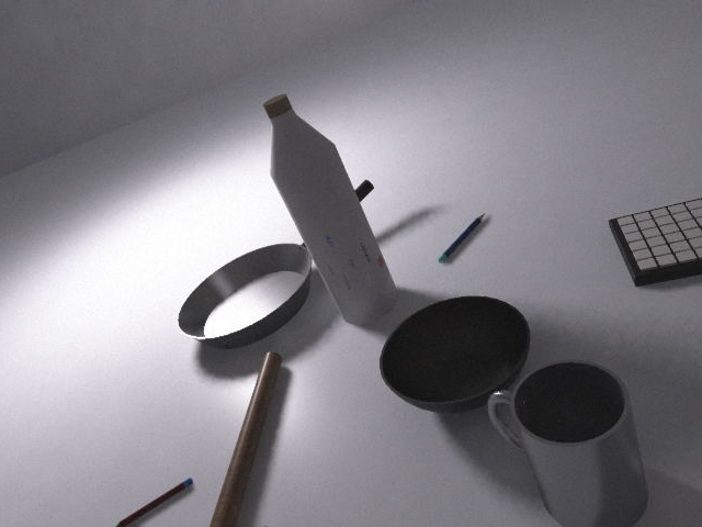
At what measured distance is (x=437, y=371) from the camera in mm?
622

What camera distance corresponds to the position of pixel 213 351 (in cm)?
84.4

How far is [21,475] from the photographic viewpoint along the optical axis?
30.26 inches

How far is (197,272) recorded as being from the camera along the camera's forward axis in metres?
1.114

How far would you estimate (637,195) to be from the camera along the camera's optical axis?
757 millimetres

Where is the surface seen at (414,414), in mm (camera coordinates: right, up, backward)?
(66, -160, -588)

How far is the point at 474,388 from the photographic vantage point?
0.581 metres

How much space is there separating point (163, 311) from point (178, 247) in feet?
0.934

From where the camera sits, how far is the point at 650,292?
0.604m

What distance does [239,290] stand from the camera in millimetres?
970

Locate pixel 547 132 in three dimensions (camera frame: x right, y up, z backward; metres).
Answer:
(0.361, 0.241, -1.026)

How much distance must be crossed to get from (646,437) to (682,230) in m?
0.283

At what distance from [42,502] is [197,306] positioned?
35.5cm

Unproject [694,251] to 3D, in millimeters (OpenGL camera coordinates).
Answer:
(372, 12, -609)

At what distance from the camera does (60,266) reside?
59.65 inches

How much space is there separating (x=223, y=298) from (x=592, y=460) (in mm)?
711
